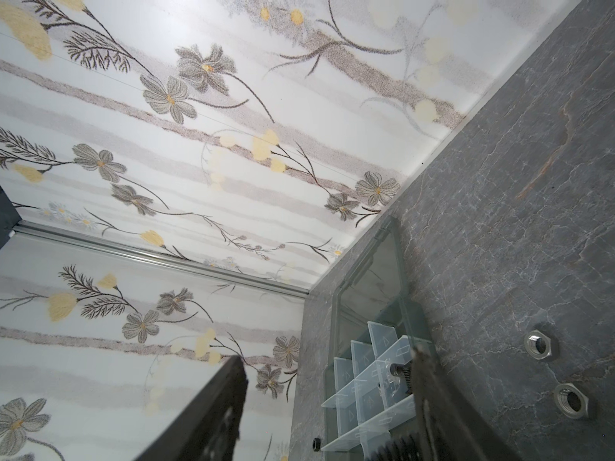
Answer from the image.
Prompt: Identify the one closer to the camera: the spot at pixel (x=358, y=124) or the spot at pixel (x=97, y=319).
Response: The spot at pixel (x=358, y=124), I think.

Prompt: At what distance from the camera does the spot at pixel (x=554, y=259) appear (mm)?
Response: Approximately 248 mm.

Prompt: depth from camera for the spot at pixel (x=208, y=360)
Report lengths in mm.
Response: It's 881 mm away.

Prompt: What's the distance to the spot at pixel (x=321, y=253) from the camera position (mm)?
Response: 871 mm from the camera.

Prompt: the depth at the spot at pixel (x=466, y=112) (mm)?
Response: About 446 mm from the camera.

Prompt: Is the spot at pixel (x=353, y=417) less than 1100 mm from the camera?
Response: yes

Prompt: Could you tell me how far apart the spot at pixel (x=466, y=112) and the spot at pixel (x=554, y=259) really are (mm)?
Response: Estimated: 305 mm.

